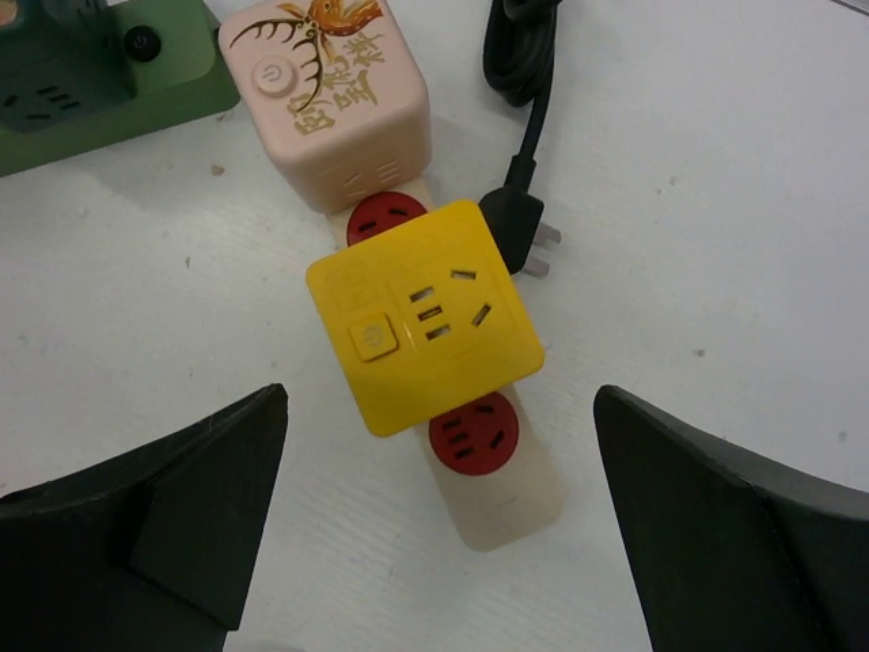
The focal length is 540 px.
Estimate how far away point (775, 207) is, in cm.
25.3
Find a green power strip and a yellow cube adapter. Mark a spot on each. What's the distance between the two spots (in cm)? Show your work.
Green power strip: pixel (185, 84), depth ≈ 23.5 cm
Yellow cube adapter: pixel (427, 319), depth ≈ 16.2 cm
Difference across the image ≈ 15.3 cm
Depth difference = 23.5 − 16.2 = 7.3 cm
Straight-line distance = √(difference across the image² + depth difference²) = √(15.3² + 7.3²) = 17.0 cm
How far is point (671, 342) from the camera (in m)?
0.250
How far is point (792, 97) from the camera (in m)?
0.257
